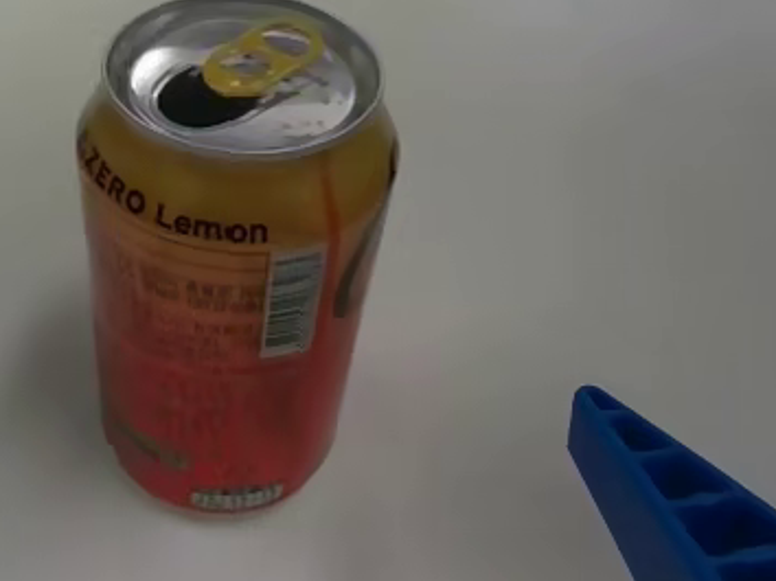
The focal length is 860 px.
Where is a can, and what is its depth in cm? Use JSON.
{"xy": [233, 196], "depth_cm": 15.7}
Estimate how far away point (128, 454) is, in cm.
22.6
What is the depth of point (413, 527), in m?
0.236
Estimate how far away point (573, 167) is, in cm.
35.7
